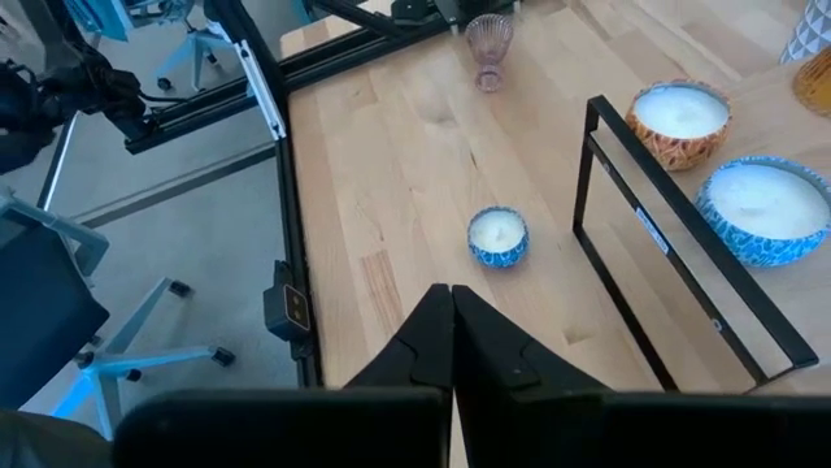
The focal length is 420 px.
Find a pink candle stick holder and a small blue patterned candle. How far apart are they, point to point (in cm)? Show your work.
Pink candle stick holder: at (488, 33), depth ≈ 60.2 cm
Small blue patterned candle: at (497, 229), depth ≈ 44.0 cm
Gap in the image plane ≈ 28.2 cm
Depth gap = 60.2 - 44.0 = 16.2 cm
Total distance = √(gap in the image plane² + depth gap²) = √(28.2² + 16.2²) = 32.5 cm
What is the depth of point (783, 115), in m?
0.296
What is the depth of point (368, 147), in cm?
59.5
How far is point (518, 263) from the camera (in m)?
0.446
